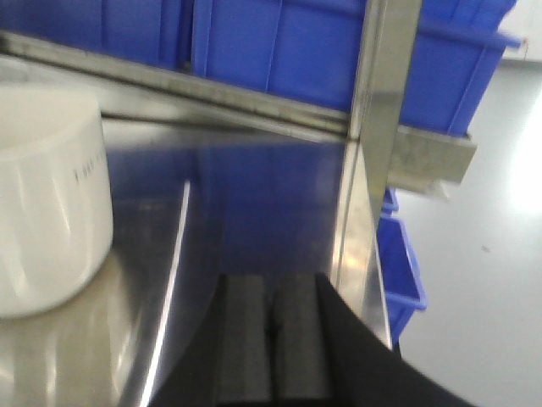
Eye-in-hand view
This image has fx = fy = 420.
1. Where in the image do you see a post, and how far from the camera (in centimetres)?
(381,94), 54 centimetres
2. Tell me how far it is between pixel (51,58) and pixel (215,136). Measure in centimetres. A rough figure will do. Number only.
26
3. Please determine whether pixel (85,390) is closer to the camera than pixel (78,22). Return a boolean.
True
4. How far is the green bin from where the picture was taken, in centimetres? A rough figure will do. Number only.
Not visible
